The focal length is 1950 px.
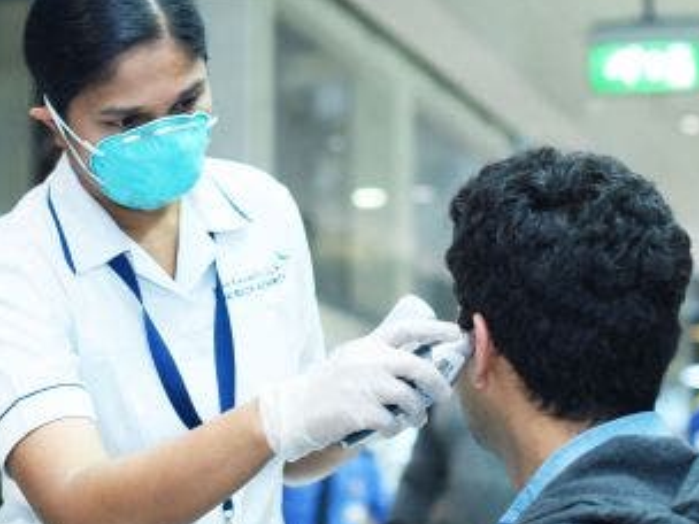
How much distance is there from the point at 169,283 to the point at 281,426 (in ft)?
1.33

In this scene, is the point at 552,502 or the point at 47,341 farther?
the point at 47,341

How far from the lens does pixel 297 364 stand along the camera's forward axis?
93.5 inches

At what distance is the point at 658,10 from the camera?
1206cm

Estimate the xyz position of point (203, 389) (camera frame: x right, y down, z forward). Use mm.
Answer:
(-166, 145, 2212)

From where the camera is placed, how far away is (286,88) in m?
10.5

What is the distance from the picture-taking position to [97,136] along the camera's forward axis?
7.38 feet

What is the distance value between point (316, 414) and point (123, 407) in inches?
16.8

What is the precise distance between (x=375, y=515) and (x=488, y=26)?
6491mm

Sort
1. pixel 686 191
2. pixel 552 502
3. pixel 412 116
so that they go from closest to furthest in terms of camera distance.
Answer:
pixel 552 502, pixel 412 116, pixel 686 191

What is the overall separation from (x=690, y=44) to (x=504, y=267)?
7.88 metres

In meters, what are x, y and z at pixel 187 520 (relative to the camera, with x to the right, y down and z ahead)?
(-0.16, 0.26, 1.93)

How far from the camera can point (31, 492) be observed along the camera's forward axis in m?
2.05

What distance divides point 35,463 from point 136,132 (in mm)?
405

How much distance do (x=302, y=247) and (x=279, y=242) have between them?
0.17 feet

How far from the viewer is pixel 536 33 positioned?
41.8ft

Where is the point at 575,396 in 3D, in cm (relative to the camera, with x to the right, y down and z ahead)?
(21, 13, 183)

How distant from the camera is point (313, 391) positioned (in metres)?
1.85

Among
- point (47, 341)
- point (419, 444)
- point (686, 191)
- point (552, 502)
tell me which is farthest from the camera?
point (686, 191)

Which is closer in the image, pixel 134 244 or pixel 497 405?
pixel 497 405

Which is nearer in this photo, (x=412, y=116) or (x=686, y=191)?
(x=412, y=116)

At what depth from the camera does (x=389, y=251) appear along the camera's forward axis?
1290cm

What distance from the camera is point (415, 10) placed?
1208 cm
